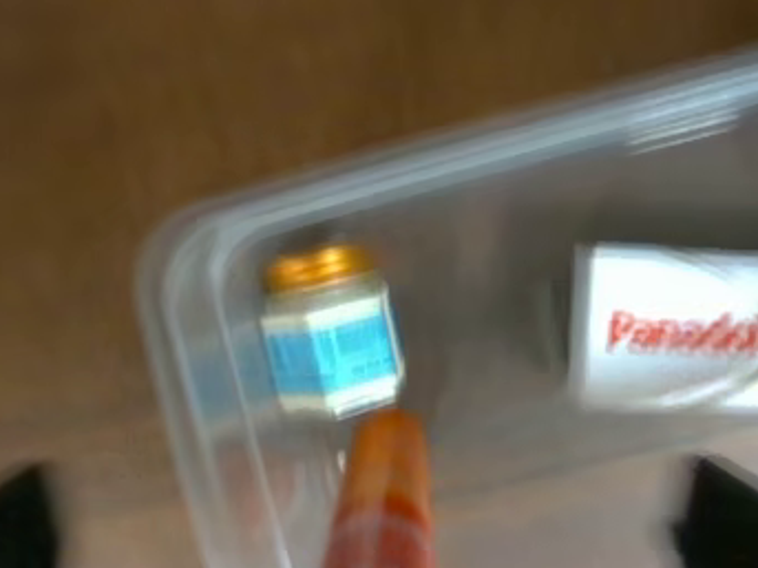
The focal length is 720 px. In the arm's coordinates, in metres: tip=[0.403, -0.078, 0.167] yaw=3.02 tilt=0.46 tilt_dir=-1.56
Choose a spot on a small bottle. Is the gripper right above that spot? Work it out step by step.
Small bottle: at (325, 321)
Where the gripper would land: (400, 349)
Gap right in the picture ≈ -0.022 m
Gap up in the picture ≈ 0.009 m
Picture right, in the arm's axes = (cos(yaw), sin(yaw)) = (cos(3.02), sin(3.02)) = (-0.993, 0.121)
Picture up, in the arm's axes = (-sin(yaw), cos(yaw)) = (-0.121, -0.993)
Move = gap right * picture right + gap up * picture up = -0.022 * (-0.993, 0.121) + 0.009 * (-0.121, -0.993) = (0.021, -0.012) m
Target = tip + move = (0.403, -0.078) + (0.021, -0.012) = (0.424, -0.090) m
Length of the move = sqrt(0.021^2 + (-0.012)^2) = 0.024 m
Lined up (within 0.02 m)? 0.024 >= 0.02, so no
